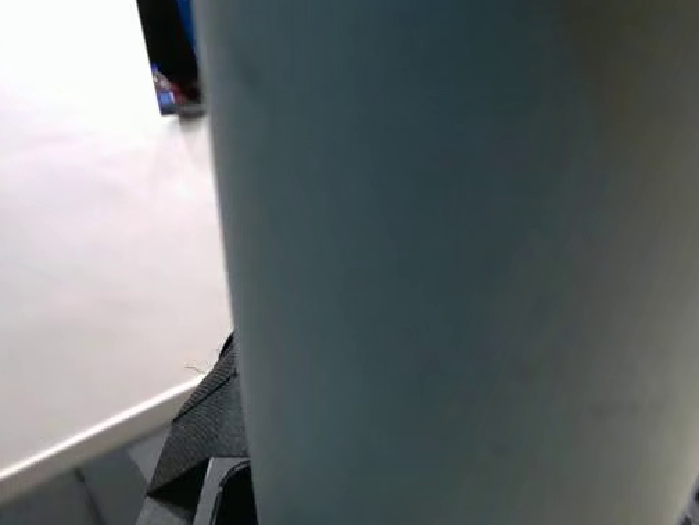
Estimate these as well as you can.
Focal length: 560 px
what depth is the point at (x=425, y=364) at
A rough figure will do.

Around 2 inches.

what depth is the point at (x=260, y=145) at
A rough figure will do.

Around 2 inches.

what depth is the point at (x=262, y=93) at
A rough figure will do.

Around 2 inches.

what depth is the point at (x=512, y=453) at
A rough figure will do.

Around 2 inches.

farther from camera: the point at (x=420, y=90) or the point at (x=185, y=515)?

The point at (x=185, y=515).

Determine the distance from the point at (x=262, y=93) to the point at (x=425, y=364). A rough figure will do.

Around 1 inch.

